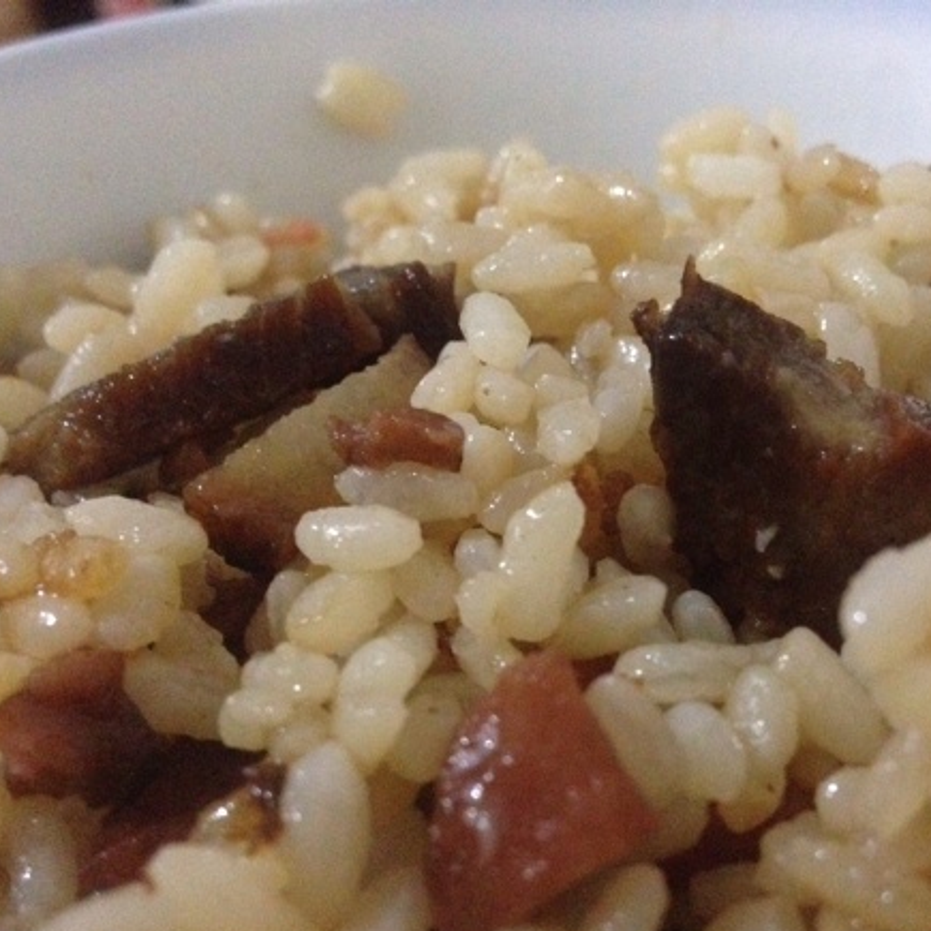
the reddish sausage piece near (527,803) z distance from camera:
0.106 m
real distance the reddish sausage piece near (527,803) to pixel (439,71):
0.087 m
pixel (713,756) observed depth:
0.110 m
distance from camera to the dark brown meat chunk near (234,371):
0.132 m
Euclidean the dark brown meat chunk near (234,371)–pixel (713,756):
0.041 m
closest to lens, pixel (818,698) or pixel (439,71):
Pixel (818,698)
